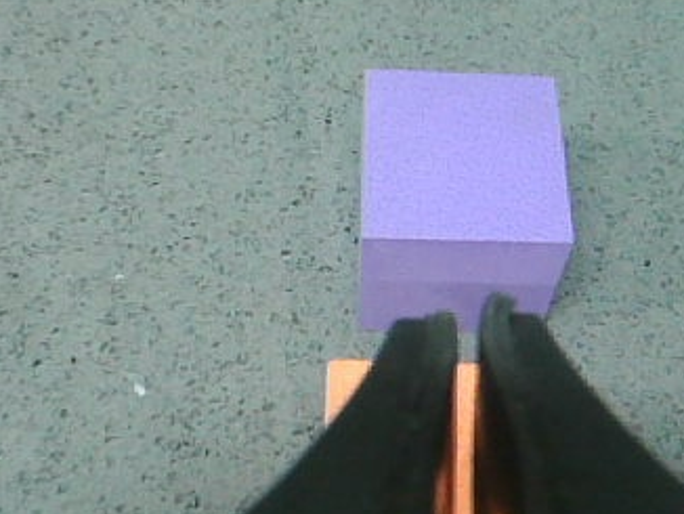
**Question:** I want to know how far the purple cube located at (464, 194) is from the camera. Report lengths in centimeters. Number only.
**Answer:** 29.2

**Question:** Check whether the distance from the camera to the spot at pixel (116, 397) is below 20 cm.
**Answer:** No

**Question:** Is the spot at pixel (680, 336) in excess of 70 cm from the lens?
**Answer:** No

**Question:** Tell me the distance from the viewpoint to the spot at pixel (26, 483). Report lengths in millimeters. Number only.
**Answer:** 315

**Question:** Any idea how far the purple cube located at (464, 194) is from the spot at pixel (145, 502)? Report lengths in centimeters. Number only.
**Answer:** 12.6

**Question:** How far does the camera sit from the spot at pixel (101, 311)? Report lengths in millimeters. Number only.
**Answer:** 341

